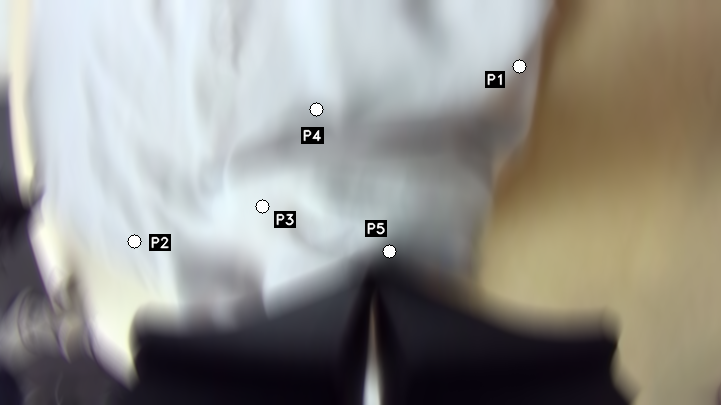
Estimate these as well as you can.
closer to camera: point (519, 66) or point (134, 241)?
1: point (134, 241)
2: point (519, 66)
2
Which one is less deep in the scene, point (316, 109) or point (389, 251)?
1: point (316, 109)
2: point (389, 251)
2
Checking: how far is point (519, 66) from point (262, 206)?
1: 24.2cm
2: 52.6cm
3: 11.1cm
3
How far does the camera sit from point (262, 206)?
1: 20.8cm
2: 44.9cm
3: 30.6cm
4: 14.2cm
4
